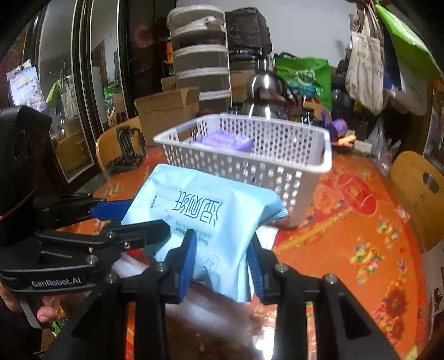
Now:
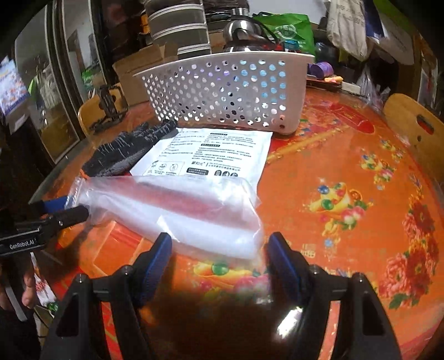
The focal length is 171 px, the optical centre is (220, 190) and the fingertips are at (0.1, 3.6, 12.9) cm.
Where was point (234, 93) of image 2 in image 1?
[249, 182]
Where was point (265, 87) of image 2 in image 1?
[280, 183]
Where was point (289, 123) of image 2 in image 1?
[293, 221]
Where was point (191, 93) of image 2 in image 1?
[208, 171]
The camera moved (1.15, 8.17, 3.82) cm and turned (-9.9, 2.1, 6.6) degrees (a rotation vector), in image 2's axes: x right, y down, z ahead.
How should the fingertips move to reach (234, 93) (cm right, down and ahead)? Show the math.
Same point in image 1: (249, 182)
Lens distortion: too large to triangulate
Depth ≈ 19.5 cm
Right of the camera ≈ 1.9 cm
Down from the camera ≈ -12.5 cm
From the fingertips = (right, down, depth) - fingertips = (1.9, -12.5, 19.5) - (0.1, 3.6, 12.9) = (1.8, -16.1, 6.6) cm
If I closed now, would that point be between the fingertips? no
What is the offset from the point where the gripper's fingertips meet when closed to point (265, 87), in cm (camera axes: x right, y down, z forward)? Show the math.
Same point in image 1: (280, 183)
Lens distortion: too large to triangulate
Depth ≈ 17.2 cm
Right of the camera ≈ 5.4 cm
Down from the camera ≈ -12.4 cm
From the fingertips = (right, down, depth) - fingertips = (5.4, -12.4, 17.2) - (0.1, 3.6, 12.9) = (5.3, -16.0, 4.3) cm
If I closed now, would that point be between the fingertips? no
